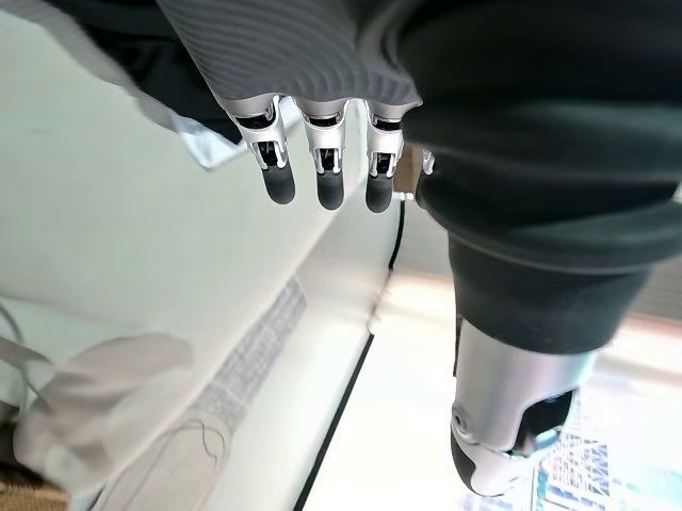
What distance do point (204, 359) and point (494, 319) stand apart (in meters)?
0.433

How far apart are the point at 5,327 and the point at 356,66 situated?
1.256 feet

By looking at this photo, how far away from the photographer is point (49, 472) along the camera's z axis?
0.445 metres

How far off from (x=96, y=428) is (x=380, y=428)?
1604 millimetres

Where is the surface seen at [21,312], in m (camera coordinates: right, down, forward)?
(-0.278, 0.032, 0.282)

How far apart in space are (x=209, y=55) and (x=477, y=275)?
8.0cm

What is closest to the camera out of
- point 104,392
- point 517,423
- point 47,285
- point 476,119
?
point 476,119

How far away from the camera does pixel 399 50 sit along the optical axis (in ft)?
0.194

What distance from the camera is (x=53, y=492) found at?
0.458 meters

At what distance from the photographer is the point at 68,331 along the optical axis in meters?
0.307

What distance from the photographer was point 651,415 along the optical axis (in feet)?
4.959

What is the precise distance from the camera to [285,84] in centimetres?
8.5

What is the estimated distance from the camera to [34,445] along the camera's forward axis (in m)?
0.415

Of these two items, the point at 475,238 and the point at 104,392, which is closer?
the point at 475,238

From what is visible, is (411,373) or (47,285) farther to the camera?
(411,373)

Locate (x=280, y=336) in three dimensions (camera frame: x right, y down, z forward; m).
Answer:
(-0.277, 0.254, 1.359)

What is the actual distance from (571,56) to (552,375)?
57 mm

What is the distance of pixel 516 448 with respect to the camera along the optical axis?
82 millimetres

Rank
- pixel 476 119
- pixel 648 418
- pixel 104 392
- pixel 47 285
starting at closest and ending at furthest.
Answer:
pixel 476 119 < pixel 47 285 < pixel 104 392 < pixel 648 418

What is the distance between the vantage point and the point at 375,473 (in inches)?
66.02

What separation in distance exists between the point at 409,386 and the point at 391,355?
228mm

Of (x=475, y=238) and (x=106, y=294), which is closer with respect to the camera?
(x=475, y=238)

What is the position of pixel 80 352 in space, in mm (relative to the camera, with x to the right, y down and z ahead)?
(-263, 76, 326)
